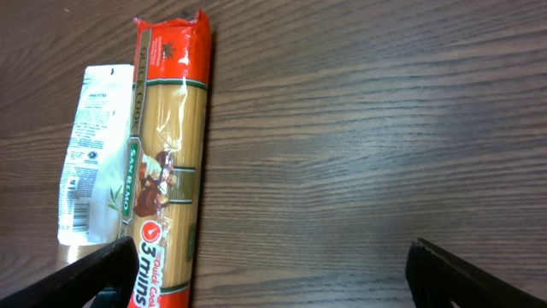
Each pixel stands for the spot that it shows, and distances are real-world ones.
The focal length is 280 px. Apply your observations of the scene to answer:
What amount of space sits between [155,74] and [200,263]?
0.180 m

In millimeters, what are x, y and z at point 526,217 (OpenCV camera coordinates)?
(163, 42, 176)

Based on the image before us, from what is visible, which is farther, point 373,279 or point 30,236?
point 30,236

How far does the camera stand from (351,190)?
21.5 cm

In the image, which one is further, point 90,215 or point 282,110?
point 90,215

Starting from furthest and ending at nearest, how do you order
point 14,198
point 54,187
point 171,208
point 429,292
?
point 14,198, point 54,187, point 171,208, point 429,292

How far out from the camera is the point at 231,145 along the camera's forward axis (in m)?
0.256

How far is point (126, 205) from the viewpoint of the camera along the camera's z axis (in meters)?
0.256

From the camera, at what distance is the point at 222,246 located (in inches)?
9.99

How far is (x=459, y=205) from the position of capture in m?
0.189

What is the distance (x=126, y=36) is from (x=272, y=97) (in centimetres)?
20.1

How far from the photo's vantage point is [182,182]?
242 millimetres

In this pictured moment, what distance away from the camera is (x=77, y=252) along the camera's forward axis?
0.256m

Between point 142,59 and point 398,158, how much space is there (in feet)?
0.800

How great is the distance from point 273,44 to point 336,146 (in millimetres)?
107

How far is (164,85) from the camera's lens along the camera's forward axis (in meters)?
0.247

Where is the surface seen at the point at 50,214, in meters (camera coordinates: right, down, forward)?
(-0.278, 0.078, 0.346)

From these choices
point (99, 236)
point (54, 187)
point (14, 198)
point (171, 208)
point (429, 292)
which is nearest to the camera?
point (429, 292)

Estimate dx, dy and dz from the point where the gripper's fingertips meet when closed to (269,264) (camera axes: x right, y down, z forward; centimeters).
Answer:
(-0.1, 6.1, 14.2)

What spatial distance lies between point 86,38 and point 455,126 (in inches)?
15.99

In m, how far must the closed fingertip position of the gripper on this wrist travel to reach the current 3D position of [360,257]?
0.141

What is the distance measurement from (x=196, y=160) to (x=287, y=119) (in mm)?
90

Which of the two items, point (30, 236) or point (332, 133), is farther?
point (30, 236)

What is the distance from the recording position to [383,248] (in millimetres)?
205

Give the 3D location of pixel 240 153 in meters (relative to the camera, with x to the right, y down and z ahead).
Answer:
(-0.028, 0.001, 0.253)

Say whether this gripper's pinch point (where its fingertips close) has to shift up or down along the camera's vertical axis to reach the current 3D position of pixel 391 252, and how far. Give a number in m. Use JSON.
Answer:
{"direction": "down", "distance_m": 0.039}

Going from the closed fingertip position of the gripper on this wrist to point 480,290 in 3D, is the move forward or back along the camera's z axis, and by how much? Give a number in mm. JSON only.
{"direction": "back", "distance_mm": 32}
